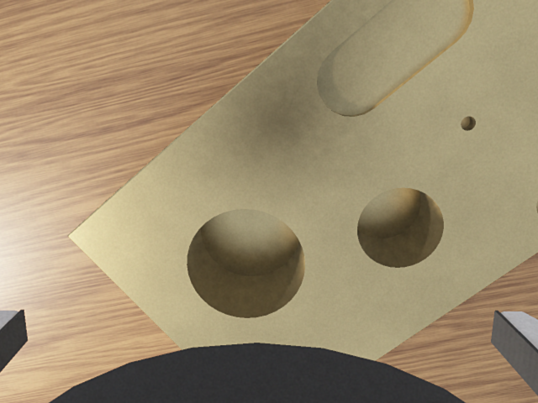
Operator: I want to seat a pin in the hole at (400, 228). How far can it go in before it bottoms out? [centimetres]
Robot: approximately 3.4 centimetres
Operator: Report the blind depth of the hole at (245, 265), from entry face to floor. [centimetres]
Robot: approximately 4.3 centimetres
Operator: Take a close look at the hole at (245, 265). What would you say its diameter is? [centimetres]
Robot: approximately 5.1 centimetres
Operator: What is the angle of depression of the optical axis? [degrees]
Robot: approximately 73°
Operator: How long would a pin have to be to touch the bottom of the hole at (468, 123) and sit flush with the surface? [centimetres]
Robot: approximately 0.6 centimetres
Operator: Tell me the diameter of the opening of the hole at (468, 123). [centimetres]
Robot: approximately 0.6 centimetres
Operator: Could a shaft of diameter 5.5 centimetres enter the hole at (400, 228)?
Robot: no
